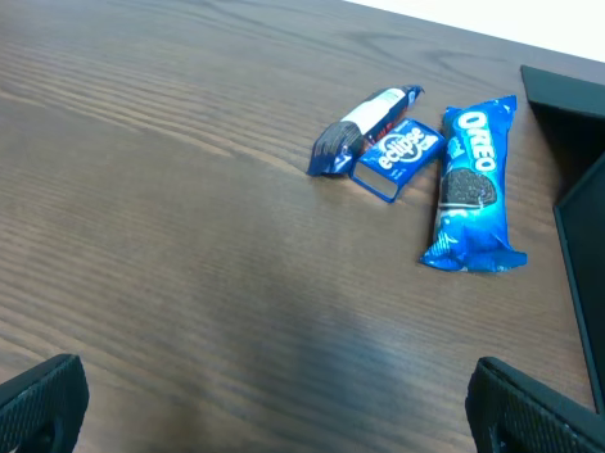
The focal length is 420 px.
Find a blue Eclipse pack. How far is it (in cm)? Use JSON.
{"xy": [412, 143], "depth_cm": 31.8}
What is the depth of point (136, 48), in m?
0.402
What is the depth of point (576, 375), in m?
0.235
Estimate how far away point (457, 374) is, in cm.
22.8
